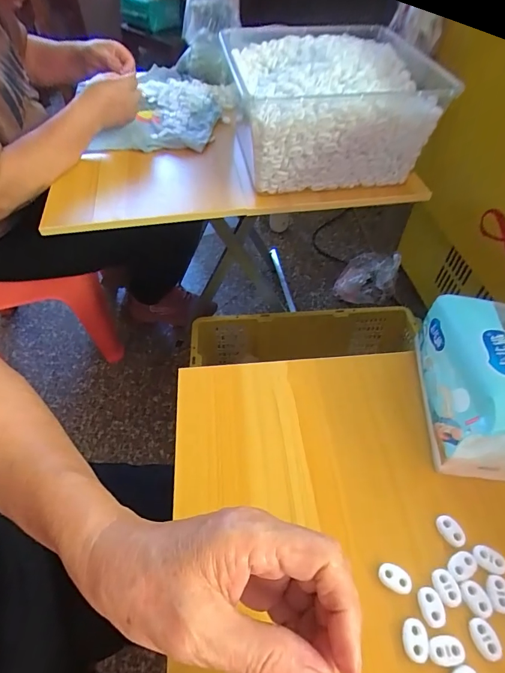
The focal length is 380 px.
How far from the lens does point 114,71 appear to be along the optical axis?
673mm

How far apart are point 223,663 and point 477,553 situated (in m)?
0.216

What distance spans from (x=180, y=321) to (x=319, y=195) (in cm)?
60.0

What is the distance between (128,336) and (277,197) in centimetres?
64.2

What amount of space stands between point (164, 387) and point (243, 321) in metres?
0.317

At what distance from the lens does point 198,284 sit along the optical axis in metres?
1.242

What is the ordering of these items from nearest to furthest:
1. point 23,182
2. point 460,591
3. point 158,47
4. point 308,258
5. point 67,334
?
point 460,591, point 23,182, point 67,334, point 308,258, point 158,47

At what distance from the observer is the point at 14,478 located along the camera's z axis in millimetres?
235

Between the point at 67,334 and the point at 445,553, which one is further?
the point at 67,334

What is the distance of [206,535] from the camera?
18.0cm

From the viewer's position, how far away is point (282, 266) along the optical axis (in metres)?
1.233

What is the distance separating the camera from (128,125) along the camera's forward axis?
68.5 cm

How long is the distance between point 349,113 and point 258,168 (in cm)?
13.7

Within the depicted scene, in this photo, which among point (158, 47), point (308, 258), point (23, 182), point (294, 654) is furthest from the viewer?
point (158, 47)

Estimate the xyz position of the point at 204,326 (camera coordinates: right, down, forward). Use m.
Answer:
(-0.102, -0.021, 0.809)

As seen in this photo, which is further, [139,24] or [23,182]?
[139,24]

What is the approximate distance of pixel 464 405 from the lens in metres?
0.300

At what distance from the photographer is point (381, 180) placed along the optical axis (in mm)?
590

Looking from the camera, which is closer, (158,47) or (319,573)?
(319,573)

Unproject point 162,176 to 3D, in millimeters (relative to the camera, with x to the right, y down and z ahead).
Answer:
(-153, -272, 642)

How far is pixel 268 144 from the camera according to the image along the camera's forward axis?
1.678ft

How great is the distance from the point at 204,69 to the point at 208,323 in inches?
22.40

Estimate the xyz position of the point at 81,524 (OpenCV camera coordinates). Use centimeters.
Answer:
(-9.3, 10.3, 20.6)
